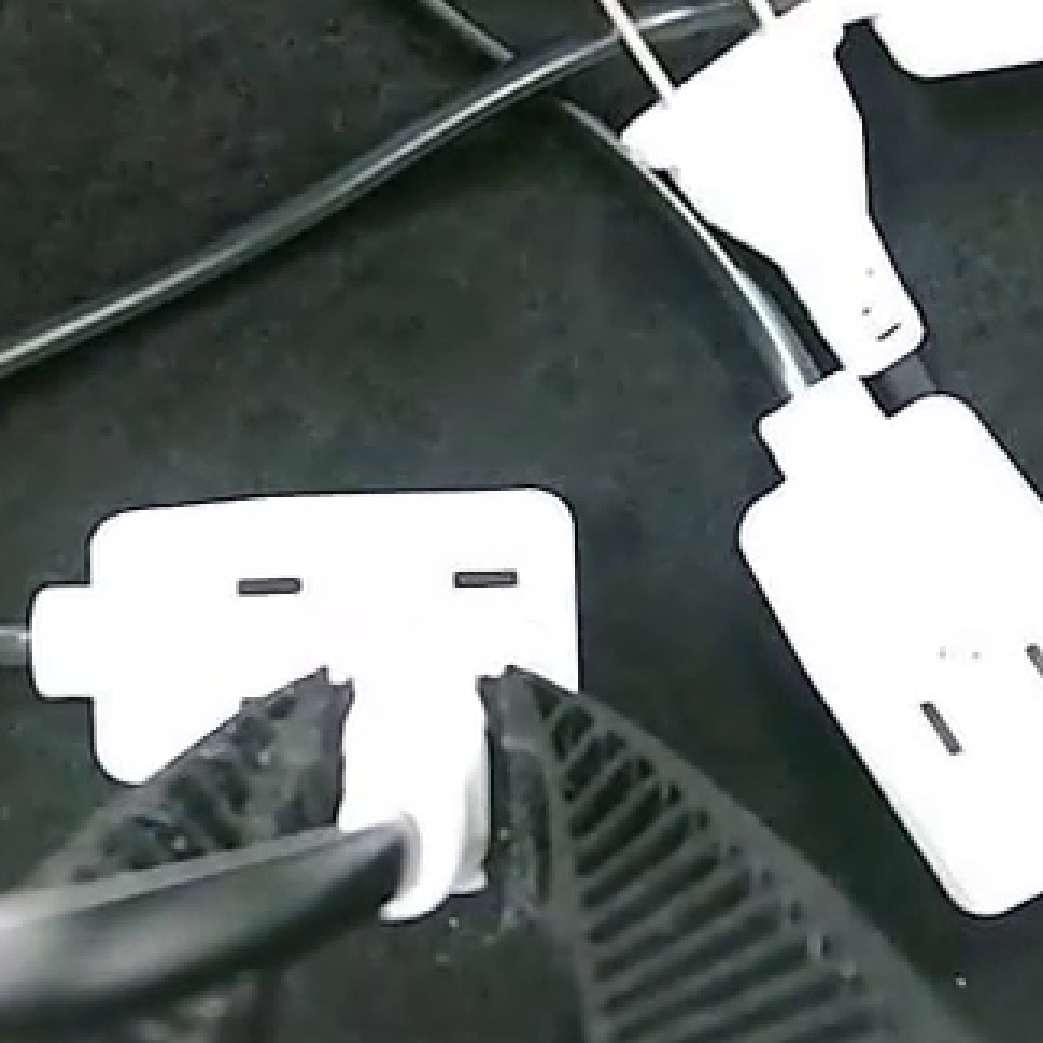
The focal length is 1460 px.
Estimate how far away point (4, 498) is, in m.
0.163
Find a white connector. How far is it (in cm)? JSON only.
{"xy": [960, 640], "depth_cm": 14.9}
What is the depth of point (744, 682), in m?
0.170
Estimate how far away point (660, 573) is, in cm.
16.9
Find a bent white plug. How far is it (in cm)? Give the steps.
Pixel: (760, 134)
Endpoints: (704, 214), (841, 77)
Size in the image = √((841 - 704)² + (214 - 77)²) = 194 px
Physical size ≈ 2.0 cm
Distance from the camera = focal length · physical size / size in the image = 1460 · 2.0 / 194 = 15.1 cm
